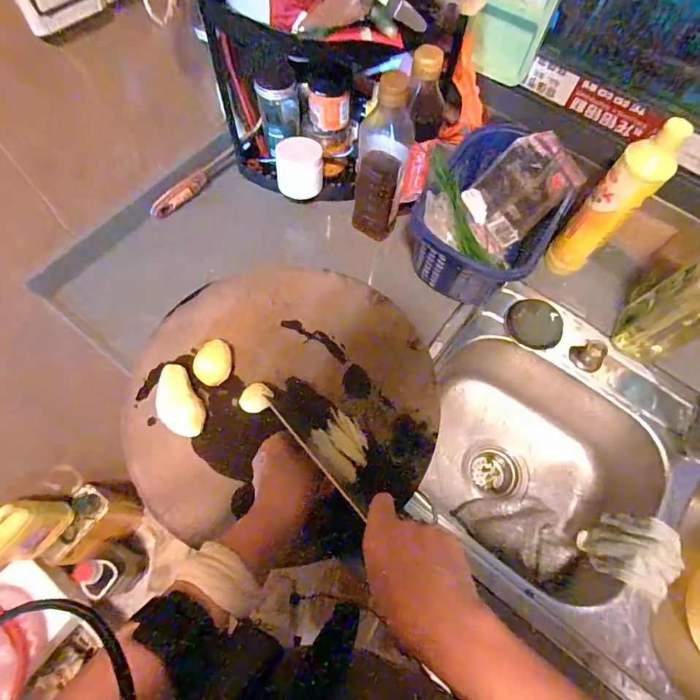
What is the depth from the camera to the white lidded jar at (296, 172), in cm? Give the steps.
Edges: (298, 136), (298, 201)
True size parallel to the image plane ≈ 9.7 cm
Size in the image = 201 - 136 = 65 px
Focal length ≈ 430 px
Depth = focal length * true size / size in the image = 430 * 9.7 / 65 = 64.2 cm
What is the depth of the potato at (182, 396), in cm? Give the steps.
Edges: (163, 367), (198, 435)
True size parallel to the image plane ≈ 8.8 cm
Size in the image = sqrt((198 - 163)^2 + (435 - 367)^2) = 76 px
Depth = focal length * true size / size in the image = 430 * 8.8 / 76 = 49.8 cm
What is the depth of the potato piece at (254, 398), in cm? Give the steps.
Edges: (239, 397), (273, 397)
True size parallel to the image plane ≈ 4.0 cm
Size in the image = 273 - 239 = 34 px
Depth = focal length * true size / size in the image = 430 * 4.0 / 34 = 50.6 cm
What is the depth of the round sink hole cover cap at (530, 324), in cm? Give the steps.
Edges: (504, 324), (563, 324)
True size parallel to the image plane ≈ 8.8 cm
Size in the image = 563 - 504 = 59 px
Depth = focal length * true size / size in the image = 430 * 8.8 / 59 = 64.1 cm
